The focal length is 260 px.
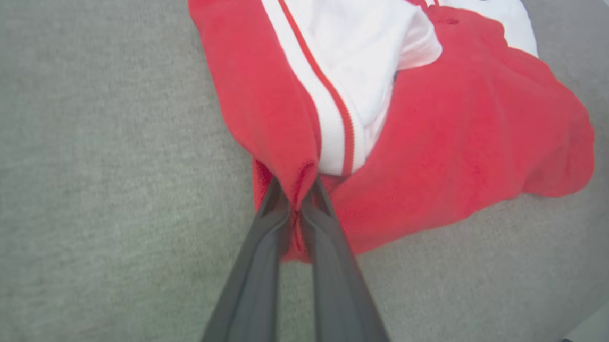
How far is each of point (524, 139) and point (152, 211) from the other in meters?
0.221

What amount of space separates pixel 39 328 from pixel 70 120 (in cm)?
10.4

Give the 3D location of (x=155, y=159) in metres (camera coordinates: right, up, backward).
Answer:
(-0.082, 0.006, -0.143)

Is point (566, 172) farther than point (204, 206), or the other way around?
point (566, 172)

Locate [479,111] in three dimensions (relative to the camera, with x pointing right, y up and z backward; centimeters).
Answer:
(10.7, 3.6, -15.4)

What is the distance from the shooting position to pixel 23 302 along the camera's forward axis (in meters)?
0.114

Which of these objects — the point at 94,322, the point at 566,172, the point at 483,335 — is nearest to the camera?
the point at 94,322

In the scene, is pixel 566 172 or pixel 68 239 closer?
pixel 68 239

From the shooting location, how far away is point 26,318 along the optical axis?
0.371 ft

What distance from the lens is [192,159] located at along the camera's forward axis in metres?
0.146

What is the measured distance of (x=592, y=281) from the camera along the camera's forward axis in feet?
0.605

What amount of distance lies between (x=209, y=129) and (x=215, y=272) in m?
0.079

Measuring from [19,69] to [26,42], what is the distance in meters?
0.023

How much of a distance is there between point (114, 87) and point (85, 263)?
9.9cm

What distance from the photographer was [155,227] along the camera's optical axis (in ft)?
0.438

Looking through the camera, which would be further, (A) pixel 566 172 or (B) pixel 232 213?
(A) pixel 566 172

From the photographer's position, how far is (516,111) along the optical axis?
158mm

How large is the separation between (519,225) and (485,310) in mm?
67

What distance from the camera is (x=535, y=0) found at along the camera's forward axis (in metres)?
0.292

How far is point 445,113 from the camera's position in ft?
0.474

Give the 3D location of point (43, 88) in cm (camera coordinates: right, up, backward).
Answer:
(-15.3, 4.8, -14.4)

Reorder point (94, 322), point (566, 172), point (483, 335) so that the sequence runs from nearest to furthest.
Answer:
point (94, 322) → point (483, 335) → point (566, 172)

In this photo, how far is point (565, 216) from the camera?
0.634 ft
